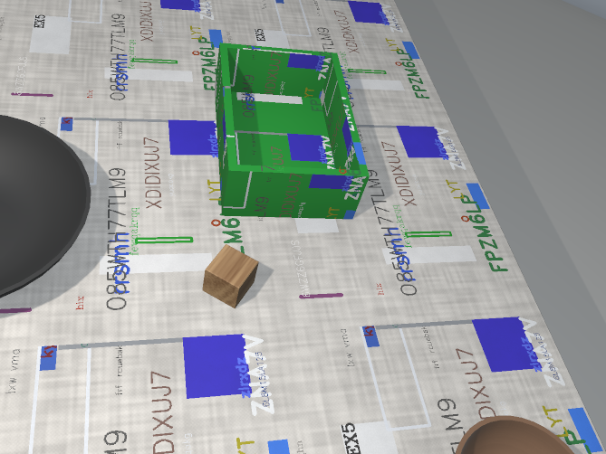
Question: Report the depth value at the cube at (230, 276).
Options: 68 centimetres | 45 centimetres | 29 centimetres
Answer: 45 centimetres

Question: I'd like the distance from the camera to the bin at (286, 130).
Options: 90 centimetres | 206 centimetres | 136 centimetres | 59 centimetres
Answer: 59 centimetres

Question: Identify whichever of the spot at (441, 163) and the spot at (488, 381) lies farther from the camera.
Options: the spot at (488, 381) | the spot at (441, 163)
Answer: the spot at (441, 163)

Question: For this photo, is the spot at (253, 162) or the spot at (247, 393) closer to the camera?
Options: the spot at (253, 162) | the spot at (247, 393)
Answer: the spot at (247, 393)

